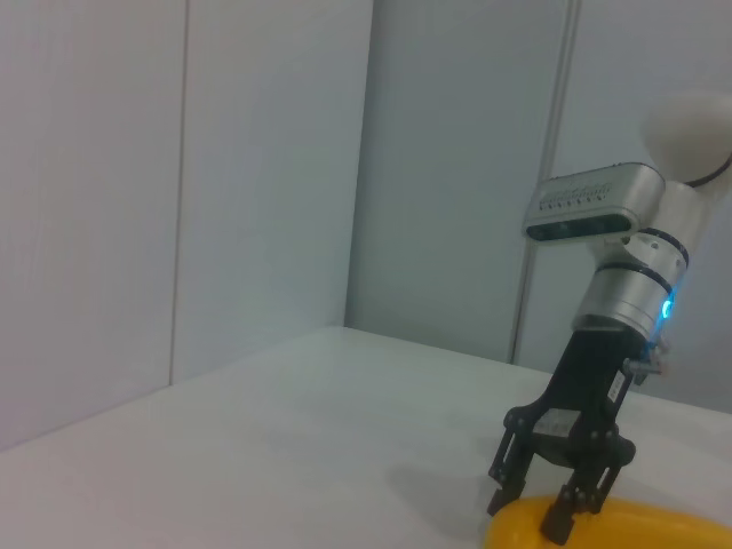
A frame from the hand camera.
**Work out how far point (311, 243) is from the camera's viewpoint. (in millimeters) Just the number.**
881

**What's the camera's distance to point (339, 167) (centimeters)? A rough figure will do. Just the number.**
91

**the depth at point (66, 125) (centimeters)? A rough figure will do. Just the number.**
51

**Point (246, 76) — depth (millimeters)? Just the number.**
701

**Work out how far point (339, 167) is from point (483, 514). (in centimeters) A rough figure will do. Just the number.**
53

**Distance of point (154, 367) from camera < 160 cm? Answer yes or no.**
Yes

